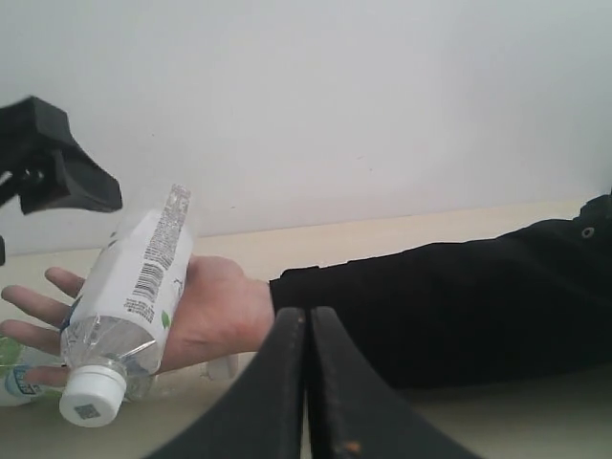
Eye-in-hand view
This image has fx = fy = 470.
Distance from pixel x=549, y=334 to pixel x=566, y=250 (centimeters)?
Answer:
about 5.7 centimeters
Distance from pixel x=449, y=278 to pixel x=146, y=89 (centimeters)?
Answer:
about 47.3 centimeters
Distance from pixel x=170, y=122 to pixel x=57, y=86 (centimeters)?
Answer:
about 14.8 centimeters
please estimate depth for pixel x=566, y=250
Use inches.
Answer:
about 12.4 inches
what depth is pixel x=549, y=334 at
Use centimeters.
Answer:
about 31.1 centimeters
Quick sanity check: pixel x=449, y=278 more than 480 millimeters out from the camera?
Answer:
no
